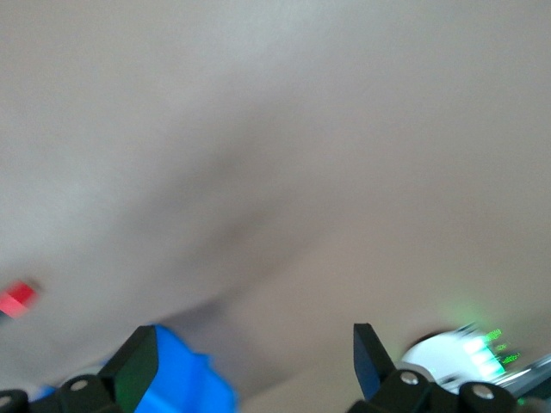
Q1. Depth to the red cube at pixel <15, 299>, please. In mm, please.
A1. 576

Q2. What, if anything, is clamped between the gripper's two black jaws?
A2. Nothing appears to be clamped in the gap between the jaws.

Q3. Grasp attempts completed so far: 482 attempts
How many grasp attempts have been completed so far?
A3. 482 attempts

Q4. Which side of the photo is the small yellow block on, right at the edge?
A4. The small block at the left edge is red, not yellow.

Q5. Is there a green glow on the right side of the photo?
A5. Yes, there is a green glow near the white object at the lower right.

